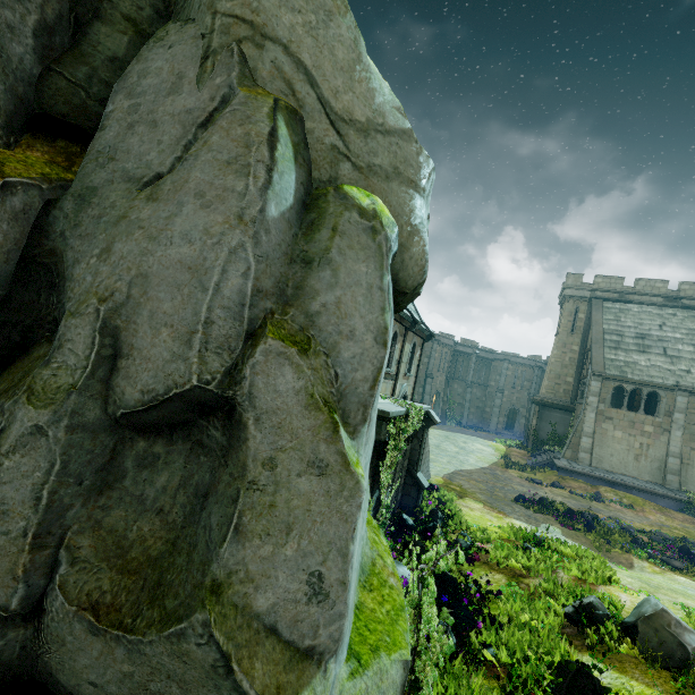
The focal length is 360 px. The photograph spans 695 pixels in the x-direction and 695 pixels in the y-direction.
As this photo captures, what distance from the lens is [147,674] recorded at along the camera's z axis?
2687 millimetres

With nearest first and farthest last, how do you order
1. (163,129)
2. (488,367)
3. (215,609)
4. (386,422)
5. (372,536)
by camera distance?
(215,609)
(163,129)
(372,536)
(386,422)
(488,367)

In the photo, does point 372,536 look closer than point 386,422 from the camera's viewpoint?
Yes

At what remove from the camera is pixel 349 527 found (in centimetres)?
299

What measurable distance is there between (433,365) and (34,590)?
1614 inches

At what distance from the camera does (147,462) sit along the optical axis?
3.31 m

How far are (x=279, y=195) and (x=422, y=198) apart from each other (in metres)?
2.69

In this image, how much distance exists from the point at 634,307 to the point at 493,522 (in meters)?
27.1

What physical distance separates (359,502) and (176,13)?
650 cm

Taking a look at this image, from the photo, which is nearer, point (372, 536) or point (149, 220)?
point (149, 220)

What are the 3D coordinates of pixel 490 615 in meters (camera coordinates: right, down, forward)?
(2.77, 5.20, 7.00)

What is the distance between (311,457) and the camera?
9.90 feet

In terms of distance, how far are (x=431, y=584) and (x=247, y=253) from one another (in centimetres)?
481

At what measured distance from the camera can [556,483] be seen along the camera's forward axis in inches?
856

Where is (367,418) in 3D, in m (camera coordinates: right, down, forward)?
(0.20, 0.72, 3.65)

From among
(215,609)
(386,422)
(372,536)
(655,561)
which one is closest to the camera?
(215,609)

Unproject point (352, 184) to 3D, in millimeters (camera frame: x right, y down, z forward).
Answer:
(53, -1984, 4421)

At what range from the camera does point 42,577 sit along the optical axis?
2.83 m

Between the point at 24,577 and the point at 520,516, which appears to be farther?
the point at 520,516

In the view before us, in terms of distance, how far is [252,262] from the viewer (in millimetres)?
3165

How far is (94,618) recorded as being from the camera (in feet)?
9.13

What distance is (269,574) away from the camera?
2714 mm

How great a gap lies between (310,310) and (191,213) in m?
1.34
